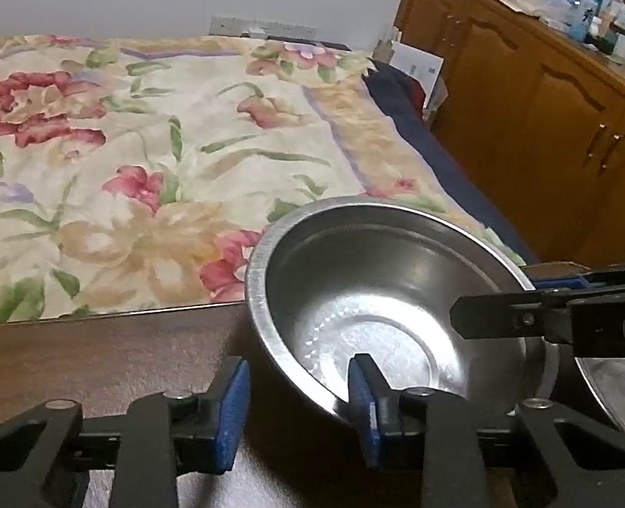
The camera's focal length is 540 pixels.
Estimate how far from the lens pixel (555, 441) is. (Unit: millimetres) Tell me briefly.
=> The depth of pixel (555, 441) is 81 millimetres.
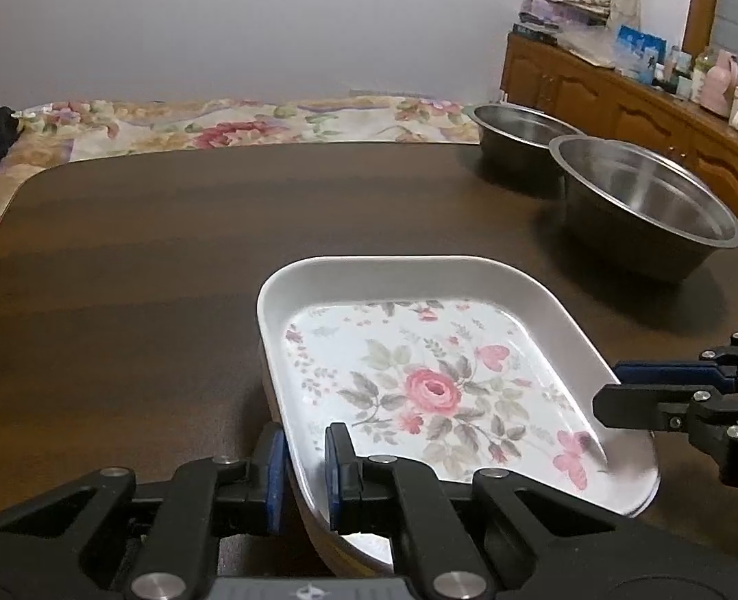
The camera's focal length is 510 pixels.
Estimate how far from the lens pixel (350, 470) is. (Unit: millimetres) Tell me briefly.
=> The depth of pixel (350, 470) is 116 millimetres.
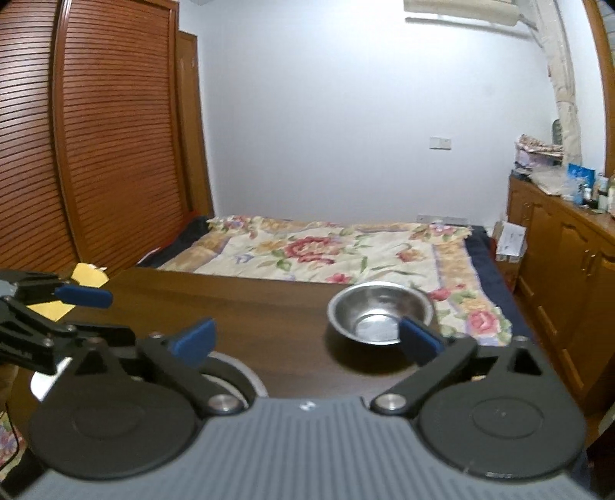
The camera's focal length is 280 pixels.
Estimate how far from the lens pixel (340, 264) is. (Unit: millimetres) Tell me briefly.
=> The depth of pixel (340, 264) is 1151 millimetres.
